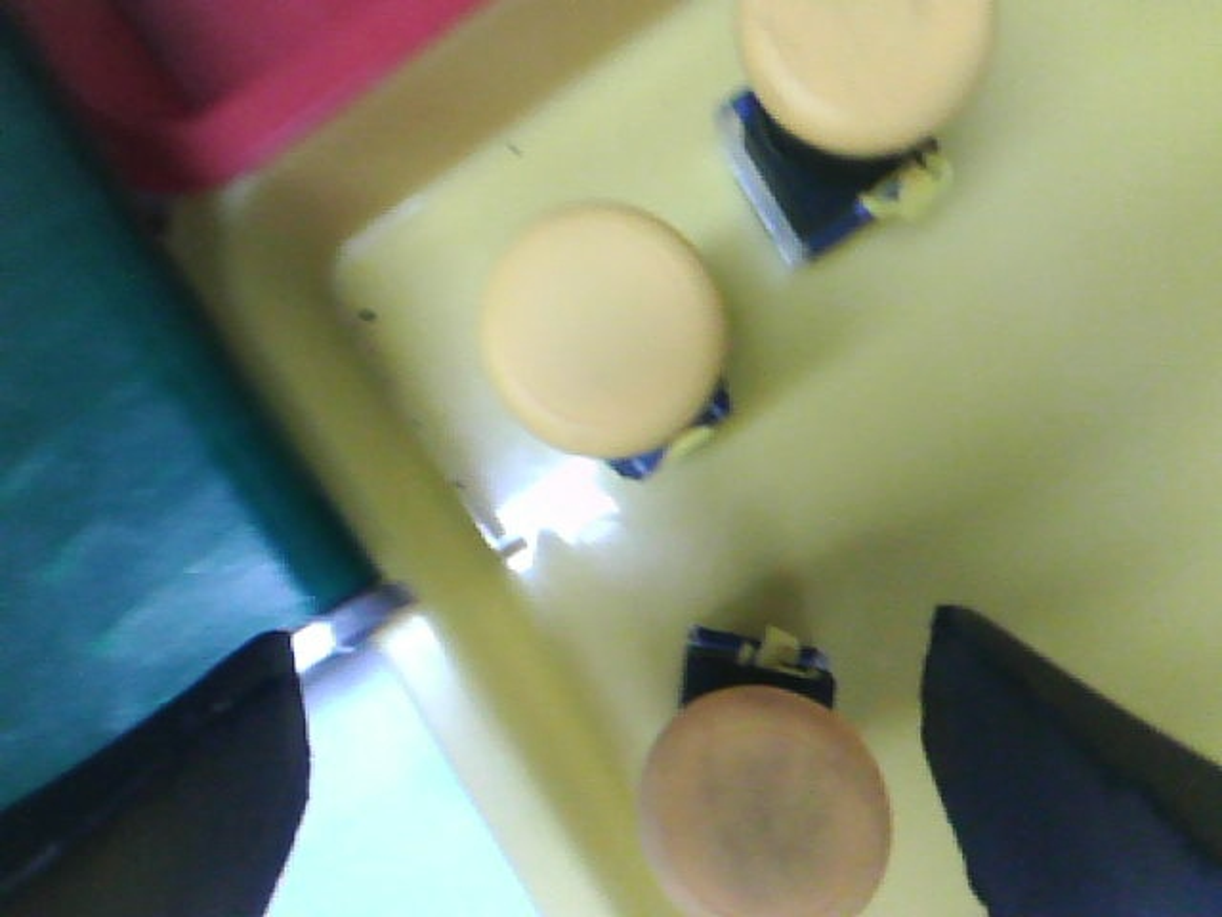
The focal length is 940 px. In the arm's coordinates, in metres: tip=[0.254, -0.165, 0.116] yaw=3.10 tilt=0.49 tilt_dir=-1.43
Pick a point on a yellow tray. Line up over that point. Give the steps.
Yellow tray: pixel (978, 396)
Where the gripper would land: (667, 627)
Gap right in the picture: about 0.071 m
Gap up in the picture: about 0.050 m
Picture right, in the arm's axes = (cos(yaw), sin(yaw)) = (cos(3.10), sin(3.10)) = (-0.999, 0.042)
Picture up, in the arm's axes = (-sin(yaw), cos(yaw)) = (-0.042, -0.999)
Move = gap right * picture right + gap up * picture up = 0.071 * (-0.999, 0.042) + 0.050 * (-0.042, -0.999) = (-0.073, -0.047) m
Target = tip + move = (0.254, -0.165) + (-0.073, -0.047) = (0.181, -0.212) m
Length of the move = sqrt((-0.073)^2 + (-0.047)^2) = 0.087 m
Lined up before the move (within 0.02 m)? 0.087 >= 0.02, so no
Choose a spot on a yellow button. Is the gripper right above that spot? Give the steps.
Yellow button: pixel (604, 335)
Where the gripper would land: (667, 627)
Gap right in the picture: about -0.004 m
Gap up in the picture: about 0.050 m
Picture right, in the arm's axes = (cos(yaw), sin(yaw)) = (cos(3.10), sin(3.10)) = (-0.999, 0.042)
Picture up, in the arm's axes = (-sin(yaw), cos(yaw)) = (-0.042, -0.999)
Move = gap right * picture right + gap up * picture up = -0.004 * (-0.999, 0.042) + 0.050 * (-0.042, -0.999) = (0.002, -0.050) m
Target = tip + move = (0.254, -0.165) + (0.002, -0.050) = (0.256, -0.215) m
Length of the move = sqrt(0.002^2 + (-0.050)^2) = 0.050 m
Lined up (within 0.02 m)? 0.050 >= 0.02, so no
